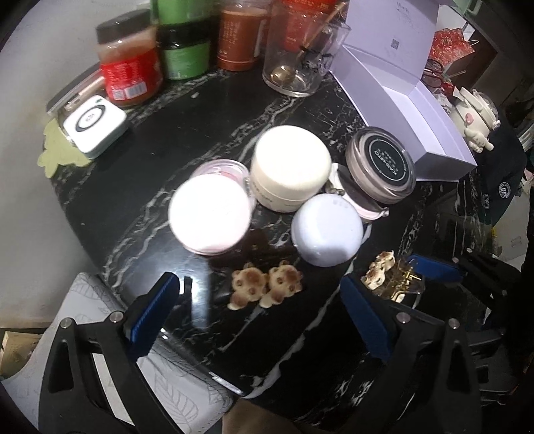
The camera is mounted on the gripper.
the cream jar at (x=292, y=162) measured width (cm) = 4.6
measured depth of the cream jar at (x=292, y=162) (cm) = 11.8
